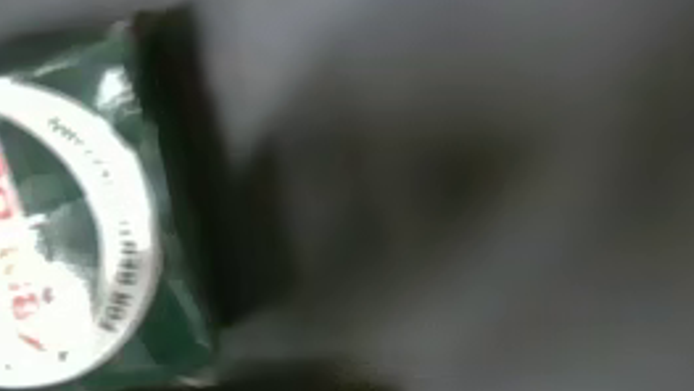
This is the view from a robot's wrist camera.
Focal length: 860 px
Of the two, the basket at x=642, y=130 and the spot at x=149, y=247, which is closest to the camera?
The spot at x=149, y=247.
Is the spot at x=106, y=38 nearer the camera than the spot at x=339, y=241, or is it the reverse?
The spot at x=106, y=38.
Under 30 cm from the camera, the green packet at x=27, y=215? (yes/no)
Yes.
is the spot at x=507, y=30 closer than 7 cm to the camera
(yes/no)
No.
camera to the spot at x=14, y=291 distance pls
14.6 cm.
